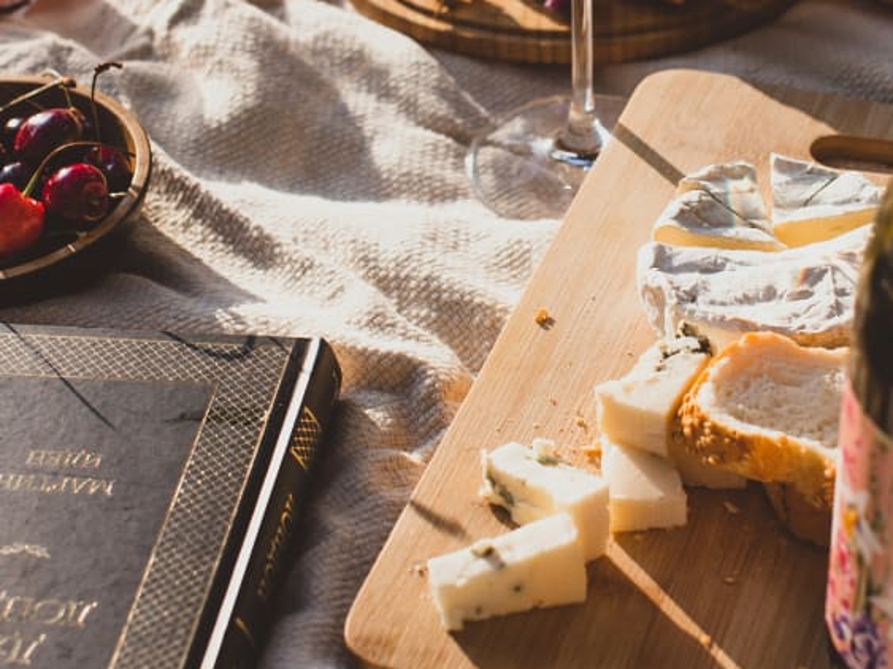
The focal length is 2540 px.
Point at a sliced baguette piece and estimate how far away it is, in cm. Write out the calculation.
Location: (773, 422)
Opposite edges: (736, 340), (825, 544)
Apparent span = √((825 − 736)² + (544 − 340)²) = 223 px
True span ≈ 5.6 cm
Depth = focal length × true span ÷ apparent span = 2540 × 5.6 ÷ 223 = 63.8 cm
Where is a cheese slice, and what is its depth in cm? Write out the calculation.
Location: (754, 290)
Opposite edges: (638, 292), (855, 287)
Apparent span = √((855 − 638)² + (292 − 287)²) = 217 px
True span ≈ 5.8 cm
Depth = focal length × true span ÷ apparent span = 2540 × 5.8 ÷ 217 = 67.9 cm
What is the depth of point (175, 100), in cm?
85.7
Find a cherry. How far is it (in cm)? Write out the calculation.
Location: (46, 133)
Opposite edges: (13, 152), (81, 113)
Apparent span = √((81 − 13)² + (152 − 113)²) = 78 px
True span ≈ 2.4 cm
Depth = focal length × true span ÷ apparent span = 2540 × 2.4 ÷ 78 = 78.2 cm
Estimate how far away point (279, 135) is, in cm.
84.3
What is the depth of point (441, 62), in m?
0.88
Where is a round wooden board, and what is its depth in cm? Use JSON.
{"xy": [517, 10], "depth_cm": 89.0}
